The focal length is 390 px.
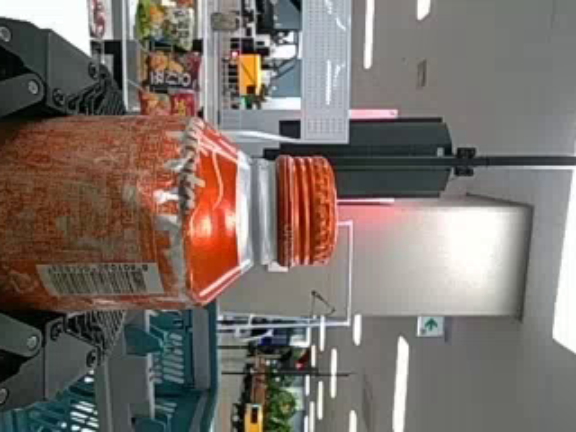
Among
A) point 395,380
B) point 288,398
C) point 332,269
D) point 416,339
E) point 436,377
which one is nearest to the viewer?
point 332,269

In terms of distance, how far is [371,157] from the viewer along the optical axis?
5.134ft

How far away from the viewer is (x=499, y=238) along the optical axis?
243.5 cm

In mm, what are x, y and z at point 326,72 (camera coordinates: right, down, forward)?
(153, -570, 1555)

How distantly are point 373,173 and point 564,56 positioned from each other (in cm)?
149.9

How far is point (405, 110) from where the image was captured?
179.45 inches

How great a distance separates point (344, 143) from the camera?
63.03 inches

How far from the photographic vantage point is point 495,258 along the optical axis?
2.451 metres

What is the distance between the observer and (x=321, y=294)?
2.444m

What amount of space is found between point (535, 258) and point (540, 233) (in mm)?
159

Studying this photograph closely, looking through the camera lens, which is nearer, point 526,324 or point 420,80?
point 526,324

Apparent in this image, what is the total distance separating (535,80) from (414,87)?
1.961 meters

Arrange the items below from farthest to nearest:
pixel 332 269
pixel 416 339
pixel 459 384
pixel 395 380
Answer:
1. pixel 395 380
2. pixel 416 339
3. pixel 459 384
4. pixel 332 269

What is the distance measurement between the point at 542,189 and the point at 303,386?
5.751 m

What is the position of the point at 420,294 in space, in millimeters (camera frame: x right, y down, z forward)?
(826, 491, 2477)

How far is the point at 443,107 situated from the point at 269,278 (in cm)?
242.8

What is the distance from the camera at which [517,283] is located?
8.117 feet

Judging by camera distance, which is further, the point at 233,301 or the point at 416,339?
the point at 416,339

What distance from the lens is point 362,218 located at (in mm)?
2401

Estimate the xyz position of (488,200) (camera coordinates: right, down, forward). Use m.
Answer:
(1.393, -0.107, 2.758)

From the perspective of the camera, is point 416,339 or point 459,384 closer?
point 459,384

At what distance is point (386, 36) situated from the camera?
210.61 inches

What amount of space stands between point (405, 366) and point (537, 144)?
9.207ft
